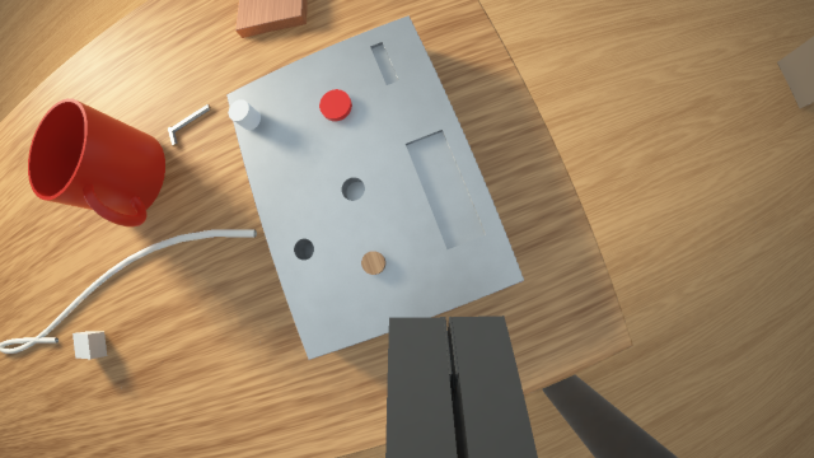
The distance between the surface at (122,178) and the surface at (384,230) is 24 cm.
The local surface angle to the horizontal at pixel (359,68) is 0 deg.
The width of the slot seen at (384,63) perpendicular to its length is 1 cm.
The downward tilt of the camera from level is 82 deg.
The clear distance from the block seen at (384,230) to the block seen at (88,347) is 24 cm.
